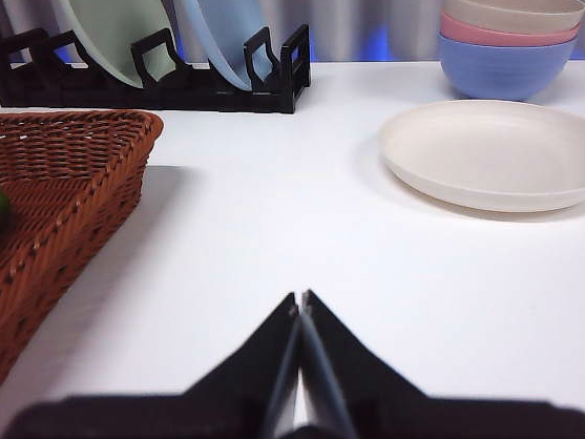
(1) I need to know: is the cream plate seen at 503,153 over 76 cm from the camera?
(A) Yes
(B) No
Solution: (B) No
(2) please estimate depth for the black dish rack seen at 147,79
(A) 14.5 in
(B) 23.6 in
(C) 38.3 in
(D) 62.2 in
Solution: (B) 23.6 in
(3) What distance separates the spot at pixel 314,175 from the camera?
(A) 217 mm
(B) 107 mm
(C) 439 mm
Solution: (C) 439 mm
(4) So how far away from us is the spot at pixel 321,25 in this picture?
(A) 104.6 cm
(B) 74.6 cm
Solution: (B) 74.6 cm
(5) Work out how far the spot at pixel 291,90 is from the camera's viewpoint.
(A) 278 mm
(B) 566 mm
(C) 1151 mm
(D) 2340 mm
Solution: (B) 566 mm
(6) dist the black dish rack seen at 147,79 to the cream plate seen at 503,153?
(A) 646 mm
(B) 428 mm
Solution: (B) 428 mm
